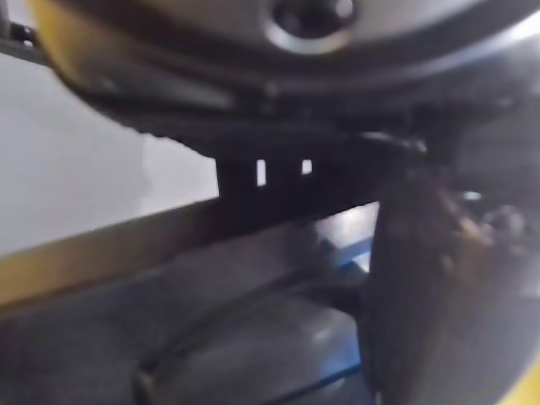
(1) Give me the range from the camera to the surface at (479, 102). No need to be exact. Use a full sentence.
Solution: The surface at (479, 102) has a depth from the camera of 0.05 m.
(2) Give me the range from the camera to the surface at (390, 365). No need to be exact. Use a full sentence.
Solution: The surface at (390, 365) has a depth from the camera of 0.07 m.
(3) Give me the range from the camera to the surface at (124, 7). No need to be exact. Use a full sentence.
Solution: The surface at (124, 7) has a depth from the camera of 0.05 m.
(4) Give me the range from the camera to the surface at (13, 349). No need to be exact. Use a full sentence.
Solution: The surface at (13, 349) has a depth from the camera of 0.06 m.
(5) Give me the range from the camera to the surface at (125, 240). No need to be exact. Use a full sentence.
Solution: The surface at (125, 240) has a depth from the camera of 0.07 m.
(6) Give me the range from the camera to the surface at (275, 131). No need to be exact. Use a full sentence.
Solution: The surface at (275, 131) has a depth from the camera of 0.06 m.
